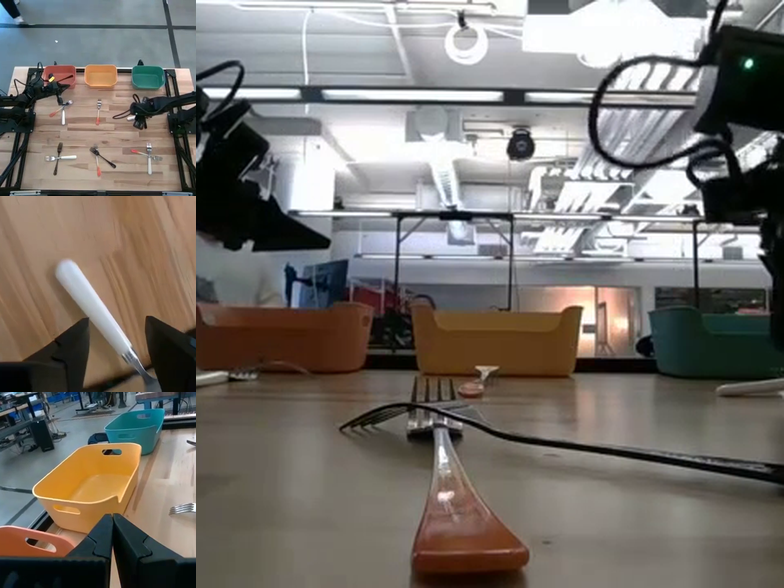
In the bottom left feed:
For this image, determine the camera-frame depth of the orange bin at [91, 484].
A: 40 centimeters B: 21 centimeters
A
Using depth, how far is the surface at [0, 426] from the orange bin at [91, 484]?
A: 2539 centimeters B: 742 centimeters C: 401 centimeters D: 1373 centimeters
C
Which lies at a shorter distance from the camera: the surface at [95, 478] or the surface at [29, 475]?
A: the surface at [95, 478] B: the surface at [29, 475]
A
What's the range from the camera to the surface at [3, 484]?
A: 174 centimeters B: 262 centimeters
B
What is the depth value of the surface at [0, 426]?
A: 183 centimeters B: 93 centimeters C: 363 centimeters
C
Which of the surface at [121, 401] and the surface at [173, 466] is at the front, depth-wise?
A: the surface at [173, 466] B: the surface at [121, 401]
A
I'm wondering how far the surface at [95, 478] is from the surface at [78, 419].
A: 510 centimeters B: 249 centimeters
A
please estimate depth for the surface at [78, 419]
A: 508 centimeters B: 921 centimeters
A
